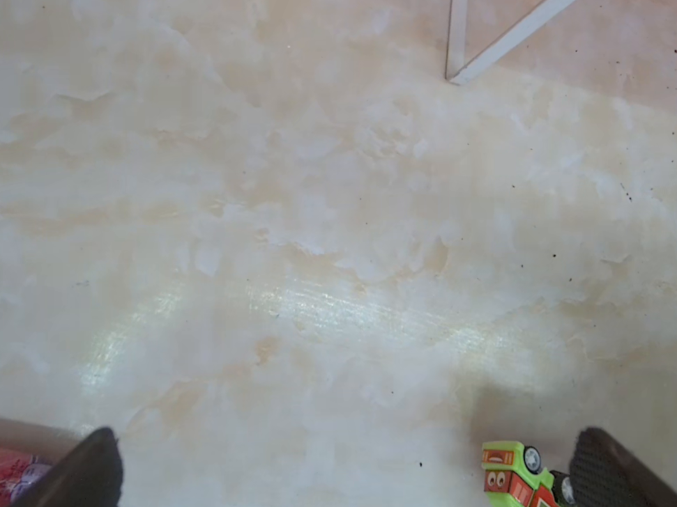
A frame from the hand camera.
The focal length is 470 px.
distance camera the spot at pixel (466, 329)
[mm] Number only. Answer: 293
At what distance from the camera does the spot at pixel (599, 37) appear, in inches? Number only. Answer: 13.2
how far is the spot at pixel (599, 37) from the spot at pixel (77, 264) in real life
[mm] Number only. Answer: 379
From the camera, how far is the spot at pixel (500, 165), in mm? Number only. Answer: 306
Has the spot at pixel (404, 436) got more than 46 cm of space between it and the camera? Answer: Nope.
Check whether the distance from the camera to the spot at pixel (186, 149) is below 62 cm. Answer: Yep.
